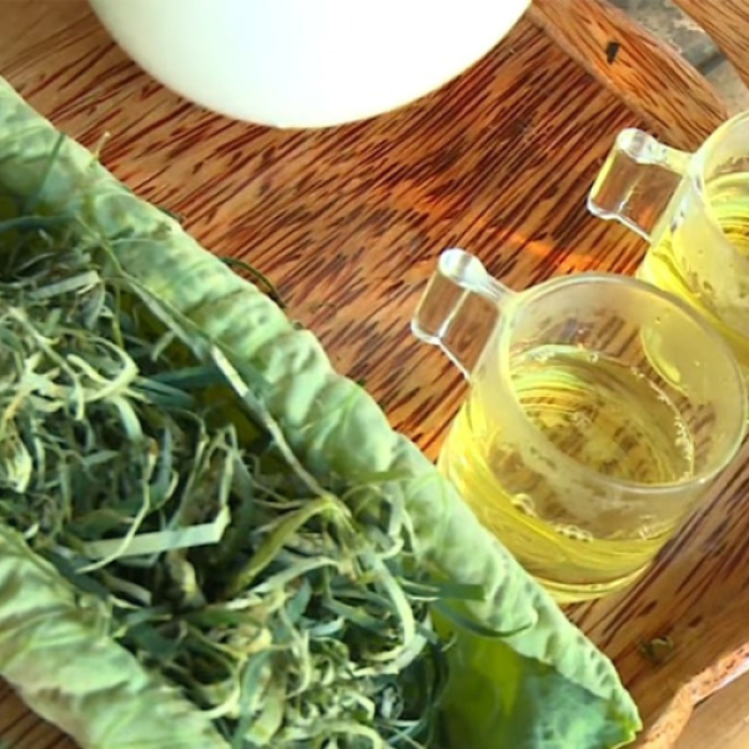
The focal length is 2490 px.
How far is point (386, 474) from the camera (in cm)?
44.2
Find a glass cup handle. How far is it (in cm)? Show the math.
Location: (460, 308)
Opposite edges: (453, 362), (467, 252)
Span in pixels = √((467 - 453)² + (362 - 252)²) = 111 px
Physical span ≈ 2.2 cm
Depth = focal length × physical span / span in pixels = 2490 × 2.2 / 111 = 49.4 cm
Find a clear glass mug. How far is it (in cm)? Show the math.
Location: (582, 417)
Opposite edges: (460, 250), (662, 544)
Span in pixels = √((662 - 460)² + (544 - 250)²) = 357 px
Physical span ≈ 7.1 cm
Depth = focal length × physical span / span in pixels = 2490 × 7.1 / 357 = 49.5 cm
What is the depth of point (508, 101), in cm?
56.2
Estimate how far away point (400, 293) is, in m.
0.524
